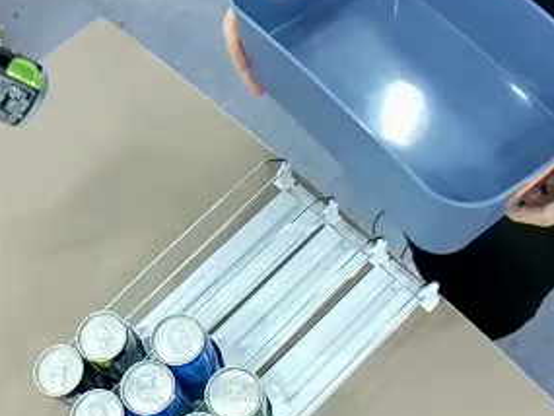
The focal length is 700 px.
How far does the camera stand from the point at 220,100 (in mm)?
2032

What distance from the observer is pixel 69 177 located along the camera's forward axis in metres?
0.90

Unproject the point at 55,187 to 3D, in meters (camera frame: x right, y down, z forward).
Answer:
(-0.290, -0.031, 0.891)

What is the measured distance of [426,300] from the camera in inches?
29.86

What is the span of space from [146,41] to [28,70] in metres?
1.75

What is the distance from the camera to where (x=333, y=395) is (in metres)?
0.73

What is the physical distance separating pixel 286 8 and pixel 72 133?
1.398ft

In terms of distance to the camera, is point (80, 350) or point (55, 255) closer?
point (80, 350)

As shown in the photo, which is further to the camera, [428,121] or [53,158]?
[53,158]

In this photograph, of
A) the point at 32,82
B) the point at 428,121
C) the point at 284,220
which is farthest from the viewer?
the point at 284,220

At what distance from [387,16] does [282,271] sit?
1.023 feet

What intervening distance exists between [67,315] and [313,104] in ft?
1.42

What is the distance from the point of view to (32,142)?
931 millimetres

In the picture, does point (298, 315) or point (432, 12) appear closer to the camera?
point (432, 12)

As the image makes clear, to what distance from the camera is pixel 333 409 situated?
0.72 metres

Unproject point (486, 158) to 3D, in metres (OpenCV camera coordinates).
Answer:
(0.180, -0.045, 0.585)

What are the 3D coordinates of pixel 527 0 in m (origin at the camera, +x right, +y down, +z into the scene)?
(0.208, -0.175, 0.540)

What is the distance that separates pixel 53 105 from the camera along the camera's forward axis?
0.96 metres

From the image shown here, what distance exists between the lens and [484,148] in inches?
23.19

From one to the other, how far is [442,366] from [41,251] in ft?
1.65

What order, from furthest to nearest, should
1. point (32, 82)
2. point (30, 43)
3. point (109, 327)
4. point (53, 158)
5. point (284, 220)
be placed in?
point (30, 43), point (53, 158), point (284, 220), point (109, 327), point (32, 82)

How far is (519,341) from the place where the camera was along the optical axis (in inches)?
65.29

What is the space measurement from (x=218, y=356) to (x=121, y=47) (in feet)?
1.73
